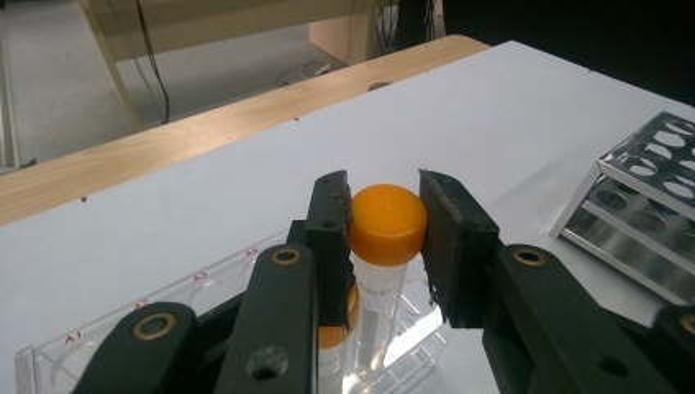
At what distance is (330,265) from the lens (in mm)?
77

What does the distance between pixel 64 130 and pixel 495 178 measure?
6.215 ft

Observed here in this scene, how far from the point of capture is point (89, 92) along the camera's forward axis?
1815mm

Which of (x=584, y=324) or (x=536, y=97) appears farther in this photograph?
(x=536, y=97)

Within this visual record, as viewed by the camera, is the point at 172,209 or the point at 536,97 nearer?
the point at 172,209

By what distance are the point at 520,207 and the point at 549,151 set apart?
96mm

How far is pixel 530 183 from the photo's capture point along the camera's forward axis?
1.031 feet

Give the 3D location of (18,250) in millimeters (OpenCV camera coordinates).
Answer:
(-228, 37, 245)

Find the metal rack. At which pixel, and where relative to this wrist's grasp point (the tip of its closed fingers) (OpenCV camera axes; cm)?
(640,204), offset (18.2, 0.3, 11.9)

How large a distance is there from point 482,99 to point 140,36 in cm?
128.2

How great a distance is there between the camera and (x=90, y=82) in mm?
1889

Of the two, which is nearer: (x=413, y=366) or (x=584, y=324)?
(x=584, y=324)

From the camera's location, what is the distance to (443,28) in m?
1.487

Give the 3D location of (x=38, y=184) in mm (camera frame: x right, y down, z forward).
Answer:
(-282, -11, 322)

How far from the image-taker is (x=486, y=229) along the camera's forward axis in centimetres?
7.5

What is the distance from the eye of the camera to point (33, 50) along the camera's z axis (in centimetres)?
216.1

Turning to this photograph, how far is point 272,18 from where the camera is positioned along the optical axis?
1.484 m

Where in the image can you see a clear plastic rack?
[69, 363]

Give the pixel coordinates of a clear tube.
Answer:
(389, 224)

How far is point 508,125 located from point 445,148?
0.295 feet
